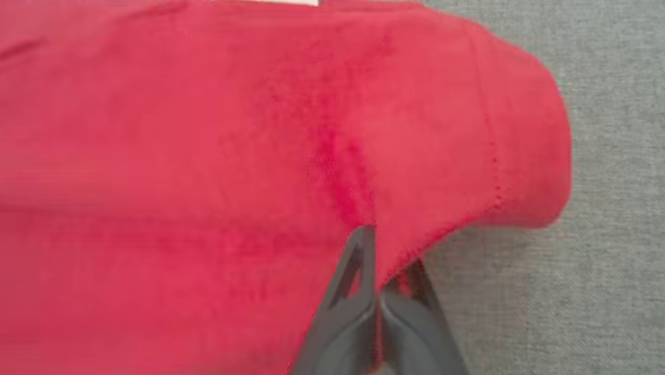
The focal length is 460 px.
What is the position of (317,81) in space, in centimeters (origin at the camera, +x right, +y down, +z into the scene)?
(-0.4, -3.3, 14.6)

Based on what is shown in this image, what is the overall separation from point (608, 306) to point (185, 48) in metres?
0.154

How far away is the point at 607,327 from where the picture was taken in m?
0.110

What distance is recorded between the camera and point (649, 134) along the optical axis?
0.127 meters

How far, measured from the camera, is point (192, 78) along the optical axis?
0.156 meters

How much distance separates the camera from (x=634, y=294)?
11.1 centimetres

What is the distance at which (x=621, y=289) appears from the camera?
0.369 ft

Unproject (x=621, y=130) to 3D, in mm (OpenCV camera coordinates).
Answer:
(90, -19, 129)

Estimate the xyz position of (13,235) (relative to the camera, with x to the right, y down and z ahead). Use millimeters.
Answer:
(-103, 16, 157)

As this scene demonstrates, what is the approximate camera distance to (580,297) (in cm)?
11.5

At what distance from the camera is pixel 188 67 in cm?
15.7

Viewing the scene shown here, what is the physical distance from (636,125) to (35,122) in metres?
0.194

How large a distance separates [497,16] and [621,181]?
73mm

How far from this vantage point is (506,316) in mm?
119

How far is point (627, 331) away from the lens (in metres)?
0.109

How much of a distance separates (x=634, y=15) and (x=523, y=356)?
0.123m
